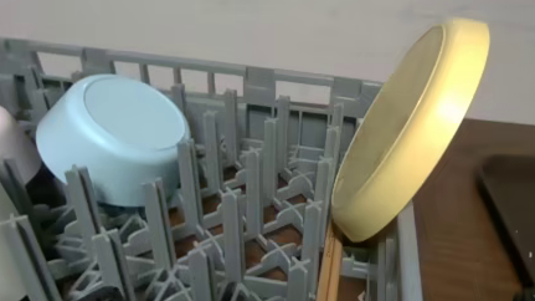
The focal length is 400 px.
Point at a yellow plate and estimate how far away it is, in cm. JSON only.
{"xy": [420, 106], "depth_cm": 22.9}
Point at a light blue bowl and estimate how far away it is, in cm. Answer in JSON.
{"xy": [113, 128], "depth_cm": 30.4}
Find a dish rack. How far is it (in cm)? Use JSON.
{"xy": [207, 256], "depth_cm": 21.2}
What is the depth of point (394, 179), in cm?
23.2
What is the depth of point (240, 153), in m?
0.440
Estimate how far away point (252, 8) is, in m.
0.562
